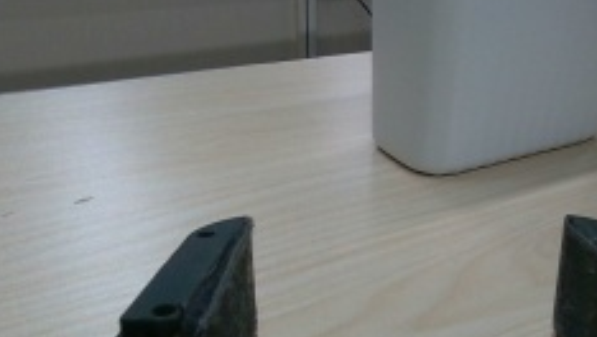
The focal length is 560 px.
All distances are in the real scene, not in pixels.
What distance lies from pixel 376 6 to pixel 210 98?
16.6 cm

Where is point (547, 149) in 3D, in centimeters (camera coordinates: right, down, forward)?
(15.2, -1.2, 32.4)

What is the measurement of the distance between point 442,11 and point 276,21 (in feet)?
4.809

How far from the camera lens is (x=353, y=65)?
503 mm

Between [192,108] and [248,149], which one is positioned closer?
[248,149]

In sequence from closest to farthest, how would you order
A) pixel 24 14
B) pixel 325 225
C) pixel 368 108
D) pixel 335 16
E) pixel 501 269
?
pixel 501 269
pixel 325 225
pixel 368 108
pixel 24 14
pixel 335 16

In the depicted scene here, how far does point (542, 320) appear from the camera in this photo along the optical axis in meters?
0.188

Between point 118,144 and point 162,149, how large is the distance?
28mm

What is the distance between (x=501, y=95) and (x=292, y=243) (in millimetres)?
136

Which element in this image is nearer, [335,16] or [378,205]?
[378,205]

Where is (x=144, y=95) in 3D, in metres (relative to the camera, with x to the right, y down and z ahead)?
(-0.110, -0.052, 0.423)

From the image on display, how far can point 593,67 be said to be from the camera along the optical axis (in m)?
0.301

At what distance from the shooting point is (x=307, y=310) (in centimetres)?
19.8

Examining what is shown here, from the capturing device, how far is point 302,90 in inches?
17.01

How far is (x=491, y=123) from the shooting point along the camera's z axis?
288 mm

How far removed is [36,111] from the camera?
0.393 metres

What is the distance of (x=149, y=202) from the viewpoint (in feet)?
0.906

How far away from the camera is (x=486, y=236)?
0.240 m

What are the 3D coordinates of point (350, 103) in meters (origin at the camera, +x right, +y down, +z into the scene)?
(0.039, -0.047, 0.407)

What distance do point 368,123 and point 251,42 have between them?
1.352m

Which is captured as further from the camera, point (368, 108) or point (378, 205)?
point (368, 108)

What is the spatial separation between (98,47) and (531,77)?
139.4cm

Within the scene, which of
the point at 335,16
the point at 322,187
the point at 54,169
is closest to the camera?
the point at 322,187
